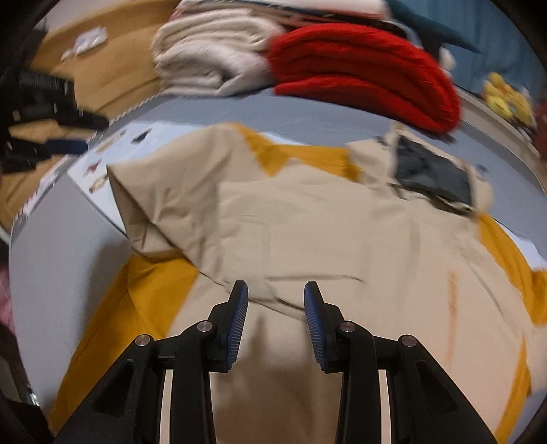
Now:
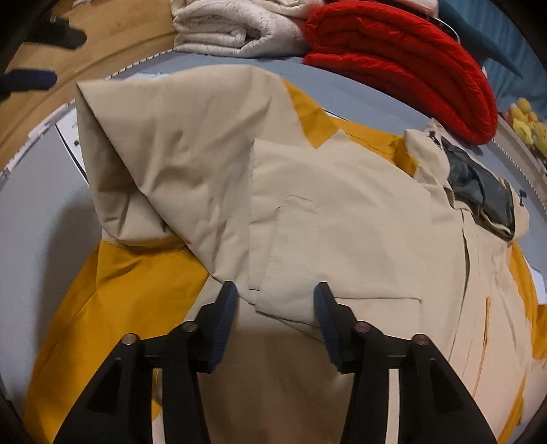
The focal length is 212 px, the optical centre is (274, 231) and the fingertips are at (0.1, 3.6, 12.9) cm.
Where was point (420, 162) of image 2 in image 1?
[362, 167]
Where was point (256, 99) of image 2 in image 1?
[219, 153]
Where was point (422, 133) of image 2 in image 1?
[368, 141]
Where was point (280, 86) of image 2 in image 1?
[237, 136]
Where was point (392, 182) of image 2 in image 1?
[332, 191]
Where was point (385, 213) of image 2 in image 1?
[324, 217]
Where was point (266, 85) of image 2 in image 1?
[226, 140]
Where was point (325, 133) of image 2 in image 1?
[279, 162]
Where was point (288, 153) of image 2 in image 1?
[243, 188]
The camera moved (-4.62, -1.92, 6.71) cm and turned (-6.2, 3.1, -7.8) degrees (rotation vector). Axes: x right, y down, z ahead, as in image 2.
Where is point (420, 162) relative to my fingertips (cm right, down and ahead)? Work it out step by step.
In image 1: (362, 167)
Lens distortion: too large to triangulate
Depth by eye ≈ 18.7 cm
Right of the camera ≈ 16.4 cm
Down from the camera ≈ -7.8 cm
Offset = (right, down, depth) - fingertips = (16.4, -7.8, 18.7) - (0.1, 3.6, 12.9) = (16.3, -11.4, 5.8) cm
Is that point where the fingertips would close? no
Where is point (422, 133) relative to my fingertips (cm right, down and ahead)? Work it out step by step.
In image 1: (368, 141)
Lens distortion: too large to triangulate
Depth by eye ≈ 20.0 cm
Right of the camera ≈ 18.9 cm
Down from the camera ≈ -12.6 cm
Offset = (right, down, depth) - fingertips = (18.9, -12.6, 20.0) - (0.1, 3.6, 12.9) = (18.8, -16.2, 7.1) cm
Is that point where the fingertips would close? no
